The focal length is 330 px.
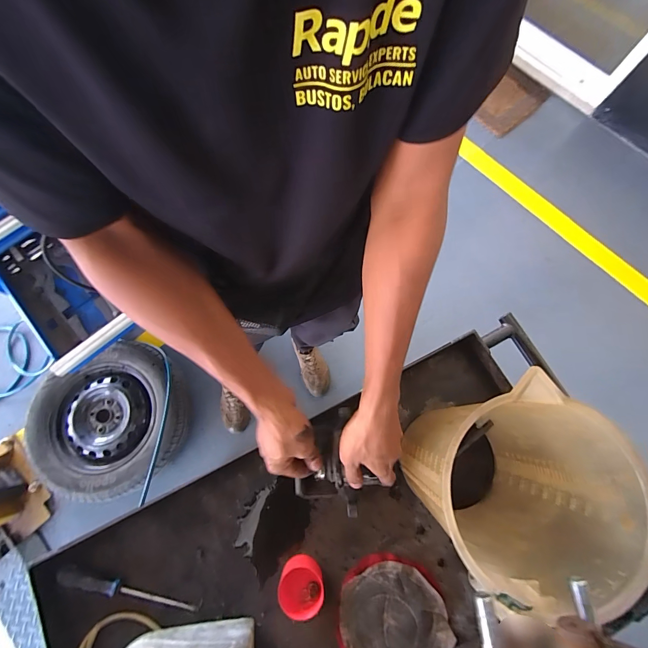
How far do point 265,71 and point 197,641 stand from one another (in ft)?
2.200

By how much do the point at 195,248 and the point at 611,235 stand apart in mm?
2325

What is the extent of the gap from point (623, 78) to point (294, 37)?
2.190m

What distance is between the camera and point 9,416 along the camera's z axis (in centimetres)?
131.6

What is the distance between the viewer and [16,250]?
2.739 feet

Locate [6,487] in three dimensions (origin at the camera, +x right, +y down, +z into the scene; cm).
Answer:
(-119.0, 61.2, 121.3)

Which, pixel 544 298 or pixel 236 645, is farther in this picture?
pixel 544 298

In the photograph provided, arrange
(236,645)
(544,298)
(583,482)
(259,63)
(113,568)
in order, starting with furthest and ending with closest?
(544,298) > (113,568) > (236,645) > (583,482) > (259,63)

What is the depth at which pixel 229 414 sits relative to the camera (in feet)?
4.298

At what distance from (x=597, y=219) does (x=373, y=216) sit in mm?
2136

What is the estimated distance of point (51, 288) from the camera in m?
0.823

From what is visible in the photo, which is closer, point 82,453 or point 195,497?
point 195,497

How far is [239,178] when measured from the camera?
9.67 inches

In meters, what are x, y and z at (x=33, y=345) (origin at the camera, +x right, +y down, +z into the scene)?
(-1.296, 0.098, 1.442)

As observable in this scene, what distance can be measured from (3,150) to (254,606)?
65.1cm

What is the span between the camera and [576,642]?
19.3cm

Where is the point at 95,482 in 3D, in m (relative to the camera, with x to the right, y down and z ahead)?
(-0.796, 0.551, 1.136)

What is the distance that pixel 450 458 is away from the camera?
32.8 centimetres

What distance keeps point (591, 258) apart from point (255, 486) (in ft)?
5.999

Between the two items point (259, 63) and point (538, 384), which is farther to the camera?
point (538, 384)

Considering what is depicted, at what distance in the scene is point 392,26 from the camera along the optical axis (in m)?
0.199

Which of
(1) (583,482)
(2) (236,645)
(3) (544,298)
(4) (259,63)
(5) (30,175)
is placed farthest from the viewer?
(3) (544,298)

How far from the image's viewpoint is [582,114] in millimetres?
1771
